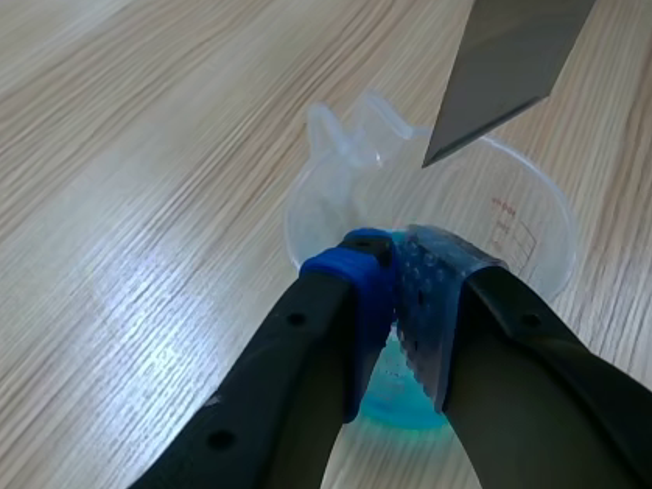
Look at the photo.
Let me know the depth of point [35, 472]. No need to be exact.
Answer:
roughly 226 millimeters
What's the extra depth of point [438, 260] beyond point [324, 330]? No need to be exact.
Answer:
roughly 20 millimeters
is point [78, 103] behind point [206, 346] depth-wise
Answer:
yes
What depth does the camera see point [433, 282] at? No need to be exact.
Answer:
roughly 111 millimeters
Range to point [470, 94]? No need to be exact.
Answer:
roughly 132 millimeters
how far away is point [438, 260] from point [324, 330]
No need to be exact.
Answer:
roughly 30 millimeters
